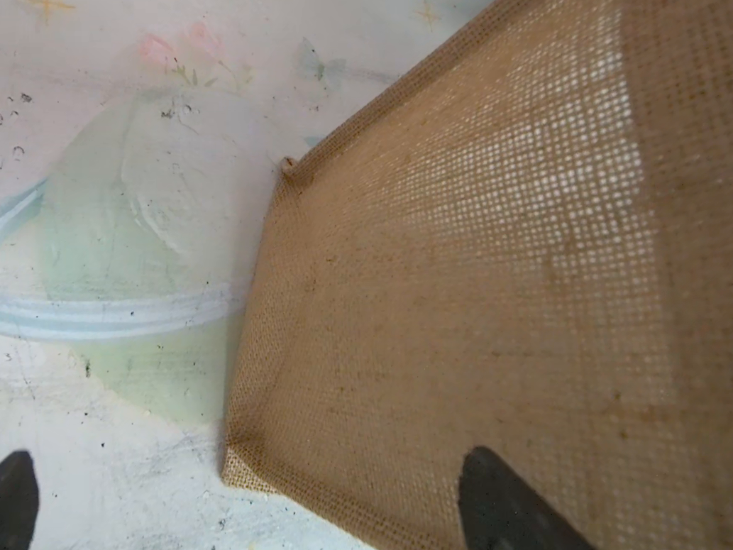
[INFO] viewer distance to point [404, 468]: 0.167 metres
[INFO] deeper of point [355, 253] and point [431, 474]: point [355, 253]
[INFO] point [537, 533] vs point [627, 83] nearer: point [537, 533]
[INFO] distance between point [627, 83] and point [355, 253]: 0.109 metres
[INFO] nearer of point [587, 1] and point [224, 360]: point [587, 1]
